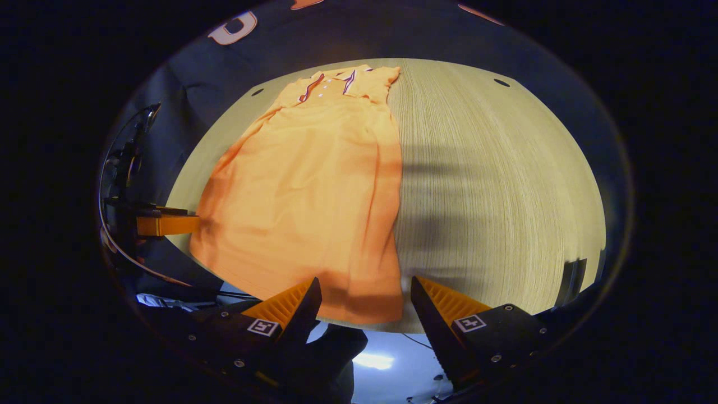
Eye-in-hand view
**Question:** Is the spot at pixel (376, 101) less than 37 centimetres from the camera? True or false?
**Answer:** true

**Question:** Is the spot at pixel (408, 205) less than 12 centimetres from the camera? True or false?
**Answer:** false

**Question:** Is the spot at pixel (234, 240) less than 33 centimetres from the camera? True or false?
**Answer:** true

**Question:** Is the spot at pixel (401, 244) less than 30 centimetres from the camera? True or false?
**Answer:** true

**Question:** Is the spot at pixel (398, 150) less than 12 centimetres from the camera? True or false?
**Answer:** false

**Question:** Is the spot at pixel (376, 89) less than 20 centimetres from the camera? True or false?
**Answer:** false

